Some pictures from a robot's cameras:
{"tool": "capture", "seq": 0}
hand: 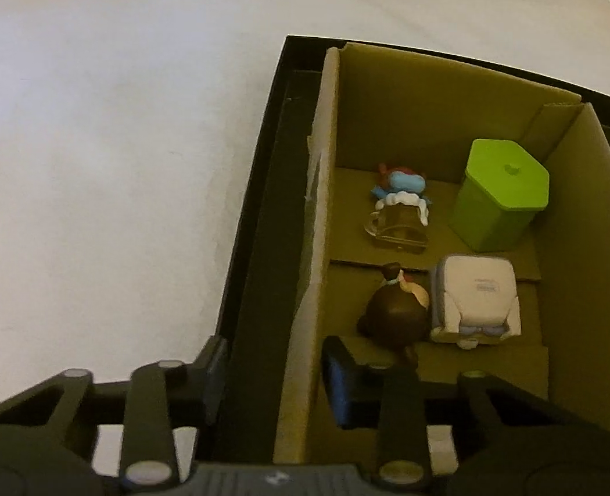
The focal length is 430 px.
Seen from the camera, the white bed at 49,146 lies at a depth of 0.292 metres.
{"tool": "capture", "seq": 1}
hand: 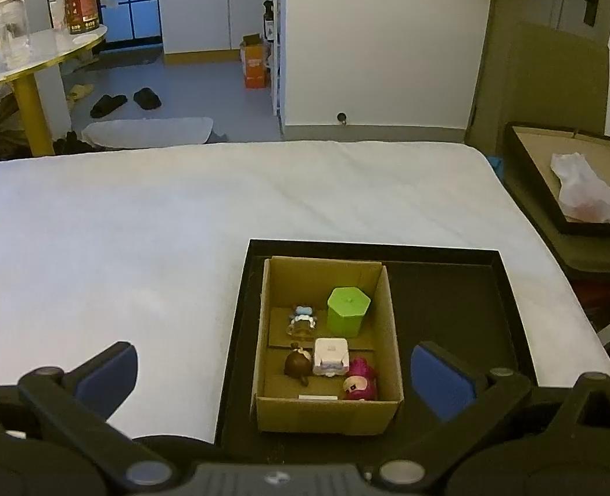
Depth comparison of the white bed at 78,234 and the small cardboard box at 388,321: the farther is the white bed.
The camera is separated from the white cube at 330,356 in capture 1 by 0.494 metres.
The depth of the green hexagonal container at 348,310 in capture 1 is 0.531 metres.
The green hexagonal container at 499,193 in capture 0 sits 0.210 metres from the camera.
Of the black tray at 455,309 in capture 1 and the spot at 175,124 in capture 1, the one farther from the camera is the spot at 175,124 in capture 1.
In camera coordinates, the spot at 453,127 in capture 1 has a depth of 1.959 metres.
